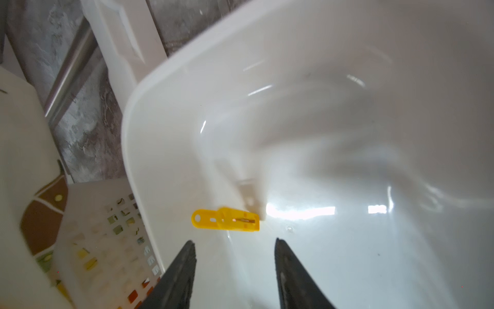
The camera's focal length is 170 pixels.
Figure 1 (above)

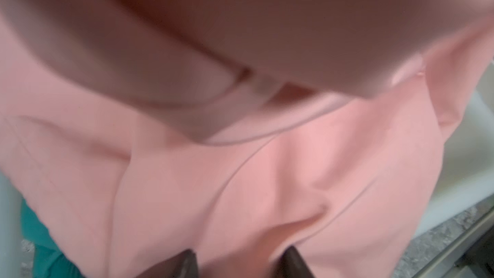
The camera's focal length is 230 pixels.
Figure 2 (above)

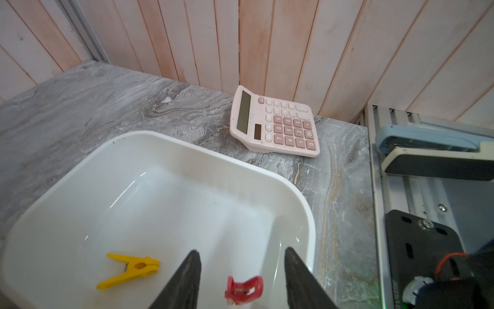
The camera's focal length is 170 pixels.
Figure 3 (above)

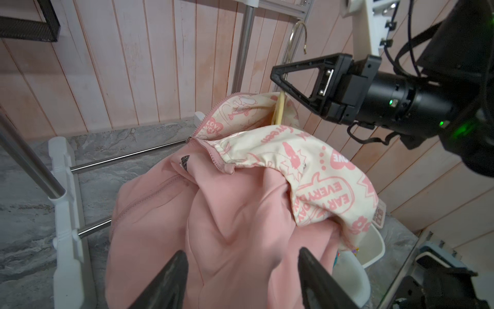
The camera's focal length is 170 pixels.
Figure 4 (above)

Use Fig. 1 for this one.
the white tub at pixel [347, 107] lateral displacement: right by 2.6 inches
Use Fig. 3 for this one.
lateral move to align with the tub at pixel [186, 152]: left by 2.7 inches
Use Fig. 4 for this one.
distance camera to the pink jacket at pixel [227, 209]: 7.0 inches
